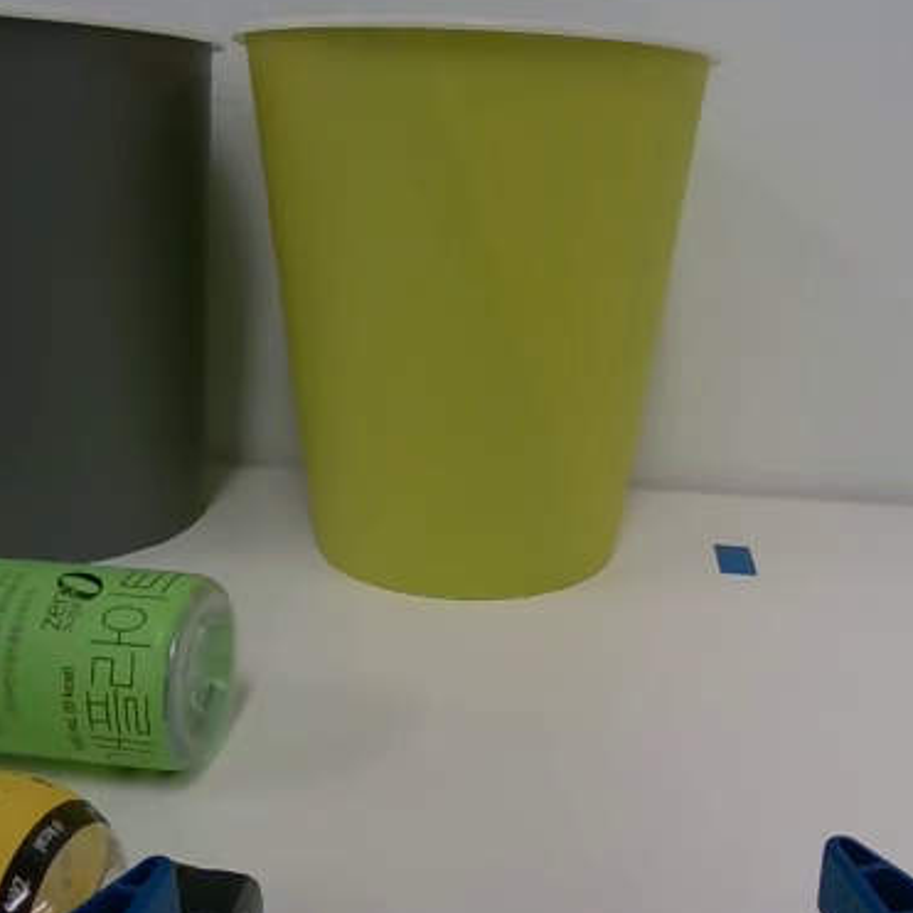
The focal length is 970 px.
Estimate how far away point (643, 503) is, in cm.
57.1
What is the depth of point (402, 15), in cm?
48.3
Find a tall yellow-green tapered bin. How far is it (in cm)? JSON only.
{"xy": [473, 279], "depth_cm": 37.2}
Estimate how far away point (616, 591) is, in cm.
46.0
